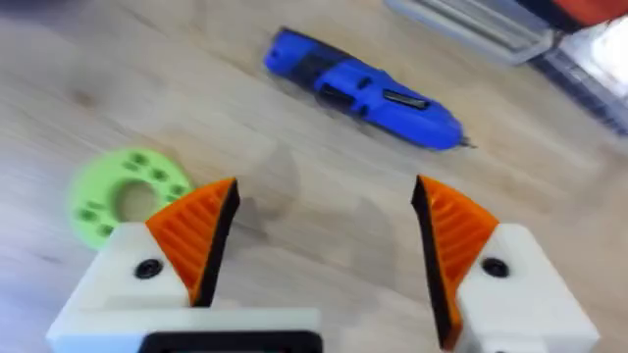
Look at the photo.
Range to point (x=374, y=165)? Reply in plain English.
Roughly 36.8 cm.
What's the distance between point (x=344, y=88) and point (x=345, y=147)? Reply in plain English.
Roughly 6.2 cm in a straight line.
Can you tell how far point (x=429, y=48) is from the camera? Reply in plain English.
About 40.4 cm from the camera.
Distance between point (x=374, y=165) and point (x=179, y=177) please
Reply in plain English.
Just about 18.7 cm.
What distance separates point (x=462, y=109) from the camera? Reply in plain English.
40.7 cm or so.
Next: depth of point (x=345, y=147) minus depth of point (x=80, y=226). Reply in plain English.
by 8.5 cm
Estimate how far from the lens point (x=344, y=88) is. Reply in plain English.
It's 32.8 cm away.
